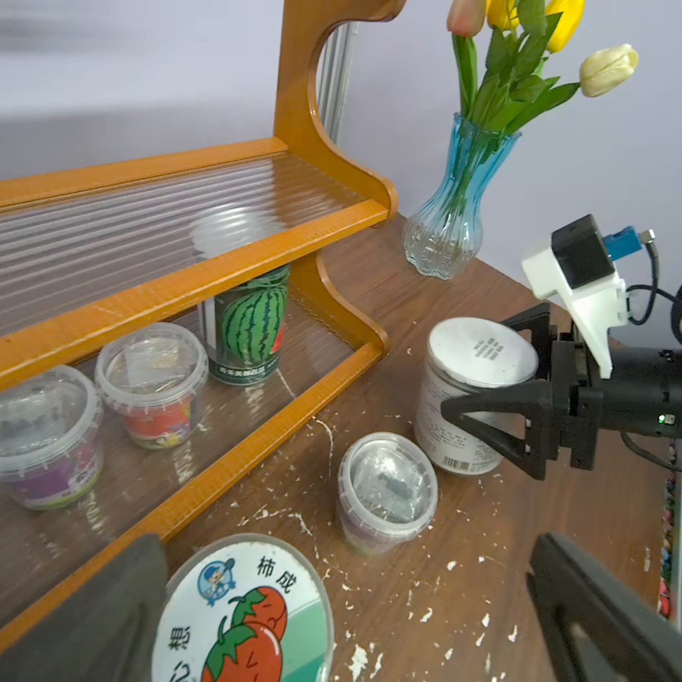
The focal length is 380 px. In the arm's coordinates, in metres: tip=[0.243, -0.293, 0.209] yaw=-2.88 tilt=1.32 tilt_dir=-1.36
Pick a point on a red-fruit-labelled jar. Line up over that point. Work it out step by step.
Red-fruit-labelled jar: pixel (248, 614)
Where the gripper would land: (293, 661)
Error right in the picture ≈ -0.022 m
Error up in the picture ≈ 0.015 m
Picture right, in the arm's axes = (cos(yaw), sin(yaw)) = (cos(-2.88), sin(-2.88)) = (-0.966, -0.259)
Picture up, in the arm's axes = (-sin(yaw), cos(yaw)) = (0.259, -0.966)
Move = error right × picture right + error up × picture up = -0.022 × (-0.966, -0.259) + 0.015 × (0.259, -0.966) = (0.025, -0.009) m
Goal = tip + move = (0.243, -0.293) + (0.025, -0.009) = (0.268, -0.302) m
Length of the move = √(0.025² + (-0.009)²) = 0.027 m
Lined up already (within 0.02 m)? 0.027 ≥ 0.02, so no
